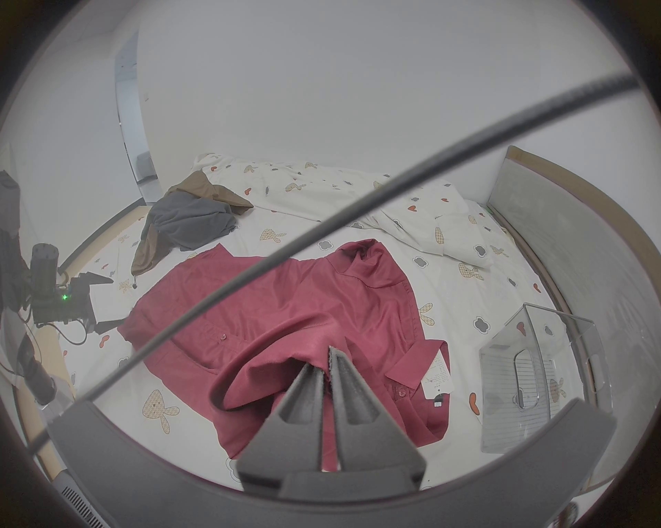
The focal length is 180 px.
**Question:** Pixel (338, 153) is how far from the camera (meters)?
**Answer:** ~0.925 m

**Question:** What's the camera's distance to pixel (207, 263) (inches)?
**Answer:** ~15.9 in

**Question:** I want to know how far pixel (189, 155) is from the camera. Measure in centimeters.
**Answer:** ~110.9 cm

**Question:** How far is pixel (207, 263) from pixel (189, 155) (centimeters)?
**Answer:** ~144.1 cm

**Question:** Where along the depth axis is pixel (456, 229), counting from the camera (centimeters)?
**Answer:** ~50.9 cm

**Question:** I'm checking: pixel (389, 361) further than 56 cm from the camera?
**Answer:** nope

